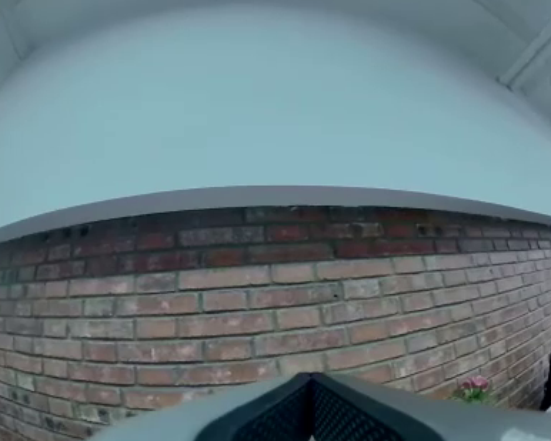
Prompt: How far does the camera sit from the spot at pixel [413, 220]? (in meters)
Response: 0.639

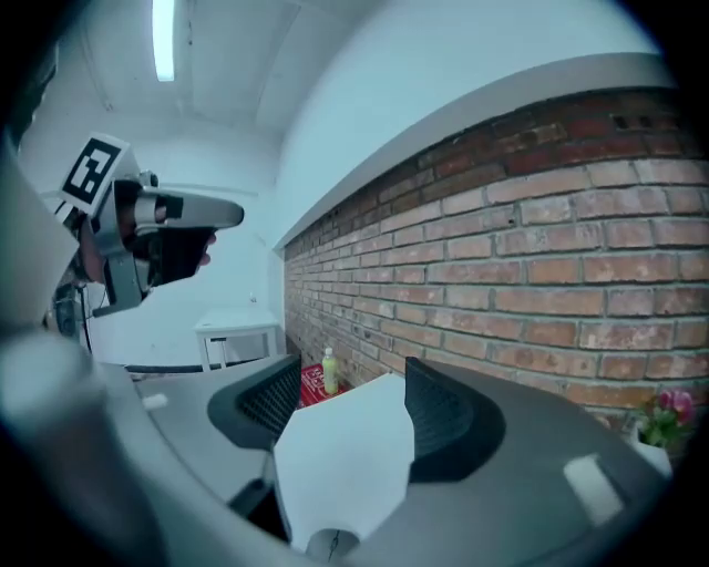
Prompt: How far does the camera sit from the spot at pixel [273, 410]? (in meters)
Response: 0.061

